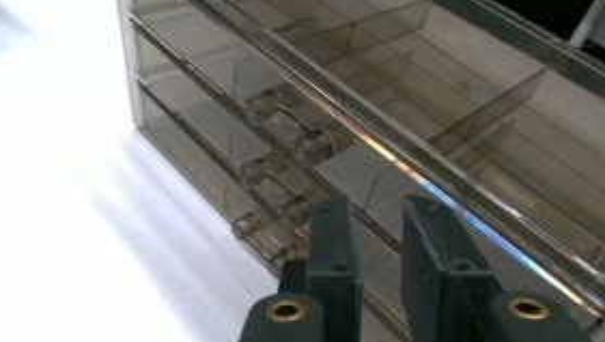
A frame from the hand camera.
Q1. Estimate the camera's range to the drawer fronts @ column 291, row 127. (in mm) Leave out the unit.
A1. 161

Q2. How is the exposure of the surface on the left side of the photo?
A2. It is overexposed, appearing almost pure white with little detail.

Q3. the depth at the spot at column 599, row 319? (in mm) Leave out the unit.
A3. 107

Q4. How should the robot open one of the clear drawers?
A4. It should grip a knob gently and pull straight outward so the plastic isn't stressed.

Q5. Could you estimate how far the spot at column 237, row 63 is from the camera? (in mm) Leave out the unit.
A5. 177

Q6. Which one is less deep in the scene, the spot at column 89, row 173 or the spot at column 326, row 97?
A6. spot at column 326, row 97

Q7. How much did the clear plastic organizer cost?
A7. Can't tell from the photo.

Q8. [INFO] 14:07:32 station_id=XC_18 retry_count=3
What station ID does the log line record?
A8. The log line records the station ID as XC_18.

